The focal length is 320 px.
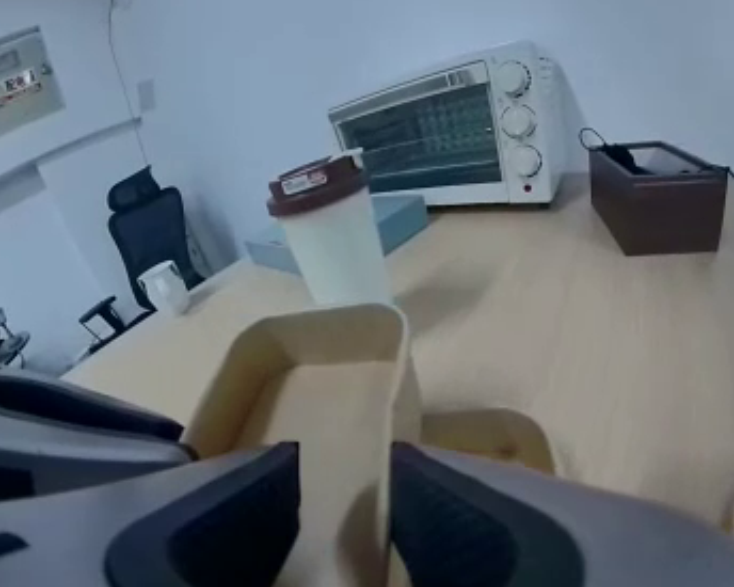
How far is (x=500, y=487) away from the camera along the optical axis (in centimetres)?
7.3

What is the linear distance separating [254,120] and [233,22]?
1.255 ft

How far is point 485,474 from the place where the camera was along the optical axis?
0.080 metres

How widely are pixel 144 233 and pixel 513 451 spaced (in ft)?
5.985

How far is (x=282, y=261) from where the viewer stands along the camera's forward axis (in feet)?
1.872

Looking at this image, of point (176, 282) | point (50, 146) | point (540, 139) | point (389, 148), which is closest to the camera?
point (540, 139)

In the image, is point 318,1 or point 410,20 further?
point 318,1

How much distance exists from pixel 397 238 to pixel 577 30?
55.9cm

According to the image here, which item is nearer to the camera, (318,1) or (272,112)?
(318,1)

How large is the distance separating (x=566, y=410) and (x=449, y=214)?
0.467 metres

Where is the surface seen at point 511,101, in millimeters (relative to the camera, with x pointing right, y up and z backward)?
(219, 283, -420)

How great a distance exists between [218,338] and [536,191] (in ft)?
1.772

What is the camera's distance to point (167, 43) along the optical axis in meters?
1.158

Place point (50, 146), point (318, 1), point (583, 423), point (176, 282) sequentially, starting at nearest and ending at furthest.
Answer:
point (583, 423), point (176, 282), point (318, 1), point (50, 146)

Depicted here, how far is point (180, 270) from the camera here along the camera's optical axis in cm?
149.1

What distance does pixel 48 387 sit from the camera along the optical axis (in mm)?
99

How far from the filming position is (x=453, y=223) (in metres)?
0.566

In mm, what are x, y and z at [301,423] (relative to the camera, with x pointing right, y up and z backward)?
(-32, -66, -155)

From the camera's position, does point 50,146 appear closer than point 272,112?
No

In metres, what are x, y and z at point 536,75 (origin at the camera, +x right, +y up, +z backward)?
(0.249, 0.308, -0.384)

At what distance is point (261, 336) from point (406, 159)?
527 millimetres

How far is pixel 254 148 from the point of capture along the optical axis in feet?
3.956

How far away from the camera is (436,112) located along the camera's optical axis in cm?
50.5
